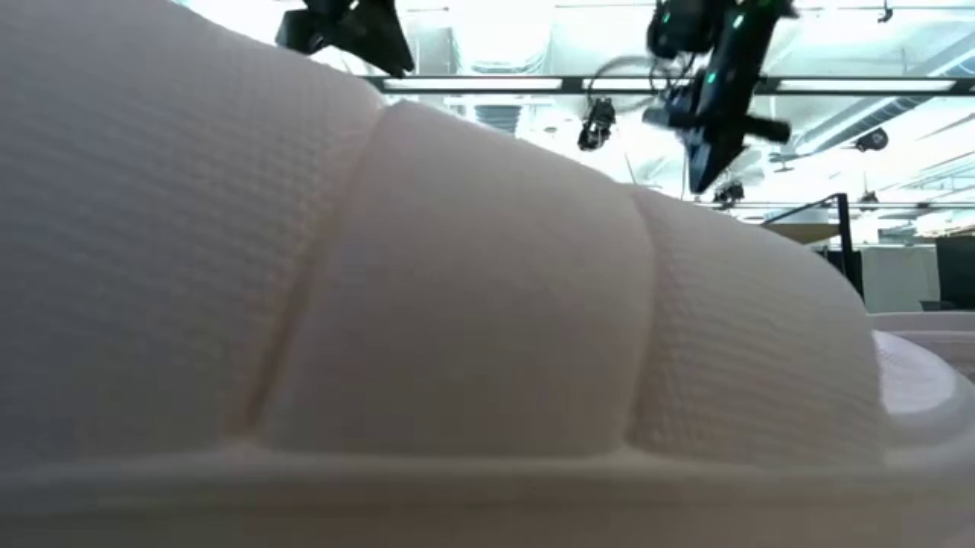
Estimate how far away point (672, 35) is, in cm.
58.4
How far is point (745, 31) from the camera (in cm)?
53.0
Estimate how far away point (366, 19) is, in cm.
45.1
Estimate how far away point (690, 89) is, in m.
0.59
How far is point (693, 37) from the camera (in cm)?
56.7
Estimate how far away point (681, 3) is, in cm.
59.2
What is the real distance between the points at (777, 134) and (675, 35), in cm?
16.9
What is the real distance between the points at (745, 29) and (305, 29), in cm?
46.1
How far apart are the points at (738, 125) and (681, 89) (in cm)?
8.0
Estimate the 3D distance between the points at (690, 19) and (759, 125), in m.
0.15
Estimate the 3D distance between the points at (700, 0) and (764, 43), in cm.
9.7
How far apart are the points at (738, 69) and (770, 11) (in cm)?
6.0
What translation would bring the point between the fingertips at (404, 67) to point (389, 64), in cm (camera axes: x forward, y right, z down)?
-0.7, -1.4, 0.0
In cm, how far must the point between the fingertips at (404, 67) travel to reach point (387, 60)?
1.8
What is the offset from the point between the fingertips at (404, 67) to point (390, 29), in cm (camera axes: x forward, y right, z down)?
-3.0, -0.8, -2.4
